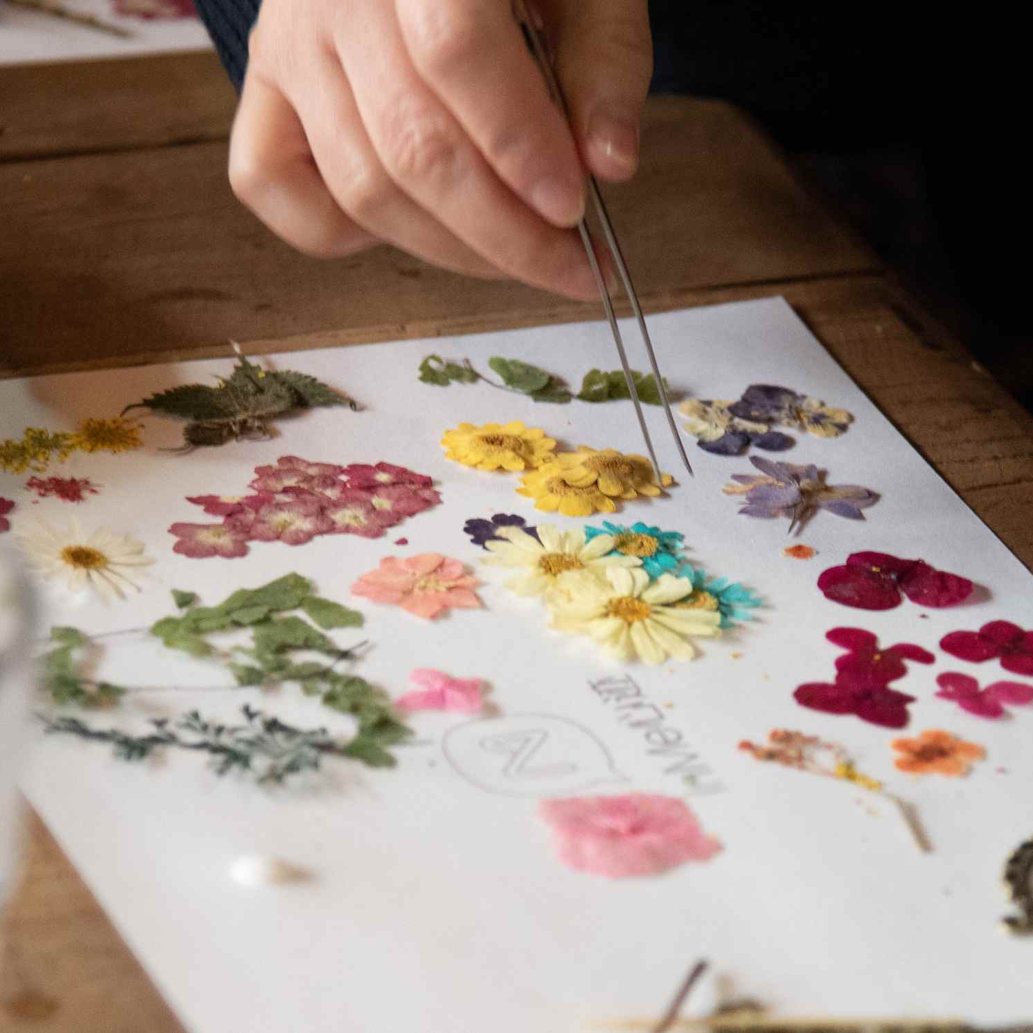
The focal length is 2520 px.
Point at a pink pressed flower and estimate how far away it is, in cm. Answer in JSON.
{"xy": [626, 833], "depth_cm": 44.3}
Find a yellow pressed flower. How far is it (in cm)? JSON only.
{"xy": [634, 616], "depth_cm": 50.2}
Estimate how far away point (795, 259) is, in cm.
66.7
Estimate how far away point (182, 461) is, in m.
0.553
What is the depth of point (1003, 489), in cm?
55.5
